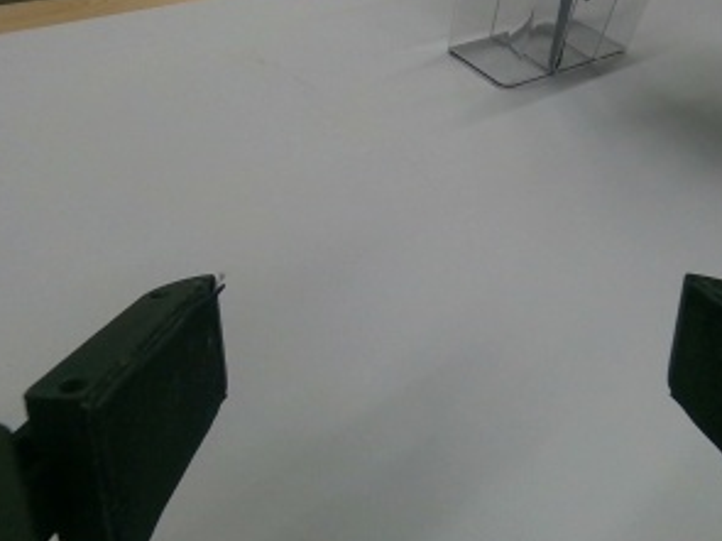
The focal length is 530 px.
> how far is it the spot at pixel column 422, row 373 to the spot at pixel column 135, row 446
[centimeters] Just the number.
12.7
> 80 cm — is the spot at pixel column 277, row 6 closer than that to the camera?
yes
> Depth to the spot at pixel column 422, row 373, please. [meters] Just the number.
0.185
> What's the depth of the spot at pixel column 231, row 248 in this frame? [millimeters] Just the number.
221
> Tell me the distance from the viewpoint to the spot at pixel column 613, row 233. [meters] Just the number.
0.238
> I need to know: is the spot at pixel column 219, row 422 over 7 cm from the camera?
yes
